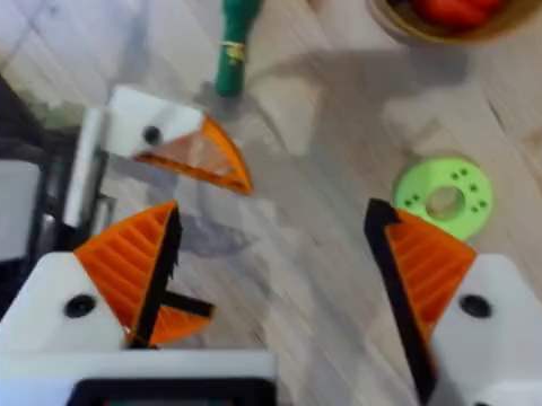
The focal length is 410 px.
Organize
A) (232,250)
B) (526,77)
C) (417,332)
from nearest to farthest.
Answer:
1. (417,332)
2. (526,77)
3. (232,250)

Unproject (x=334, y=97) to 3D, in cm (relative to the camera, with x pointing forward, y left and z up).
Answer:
(39.3, -6.1, 10.1)

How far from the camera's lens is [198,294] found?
1.561 ft

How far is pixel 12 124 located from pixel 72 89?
0.070 m

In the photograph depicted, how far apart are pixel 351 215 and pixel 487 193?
12.8cm

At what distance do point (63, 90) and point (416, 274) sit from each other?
41.0cm

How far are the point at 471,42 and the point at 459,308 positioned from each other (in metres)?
0.235

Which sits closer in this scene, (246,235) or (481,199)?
(481,199)

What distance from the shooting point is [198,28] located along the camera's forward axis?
38.5 cm

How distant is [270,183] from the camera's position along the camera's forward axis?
42.6 centimetres

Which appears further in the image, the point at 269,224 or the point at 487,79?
the point at 269,224

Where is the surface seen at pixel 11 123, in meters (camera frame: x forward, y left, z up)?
(0.415, 0.262, 0.081)

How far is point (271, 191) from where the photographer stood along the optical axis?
0.428 metres

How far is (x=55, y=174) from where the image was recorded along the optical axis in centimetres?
23.5

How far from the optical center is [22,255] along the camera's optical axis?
239mm

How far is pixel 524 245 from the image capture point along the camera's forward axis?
0.420m

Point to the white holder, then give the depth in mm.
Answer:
[146,124], 237 mm

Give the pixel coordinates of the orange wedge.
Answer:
(203, 158)

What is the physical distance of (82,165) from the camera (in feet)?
0.753
